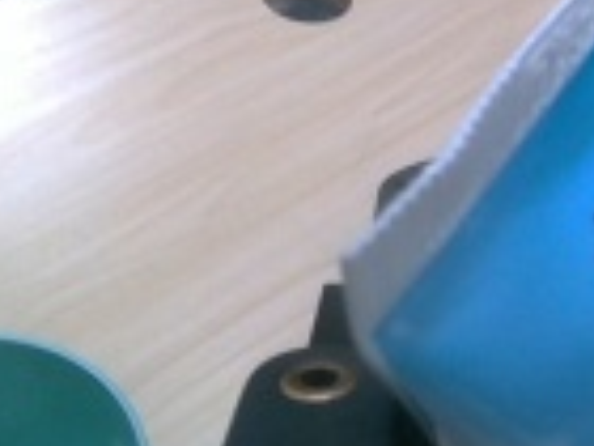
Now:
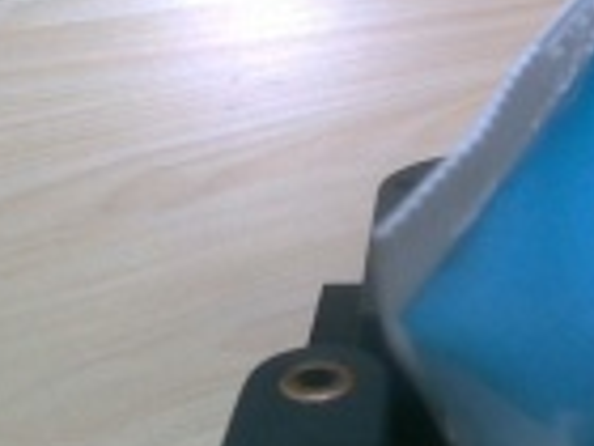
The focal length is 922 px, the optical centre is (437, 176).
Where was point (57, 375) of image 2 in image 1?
out of view
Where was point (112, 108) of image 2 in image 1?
out of view
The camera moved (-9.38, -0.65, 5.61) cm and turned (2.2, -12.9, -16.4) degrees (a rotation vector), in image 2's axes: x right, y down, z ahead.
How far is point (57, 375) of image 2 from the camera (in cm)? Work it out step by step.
Same point in image 1: out of view, so can't triangulate
Depth ≈ 26.1 cm
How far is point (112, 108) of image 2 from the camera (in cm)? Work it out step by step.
Same point in image 1: out of view, so can't triangulate
Depth ≈ 32.9 cm
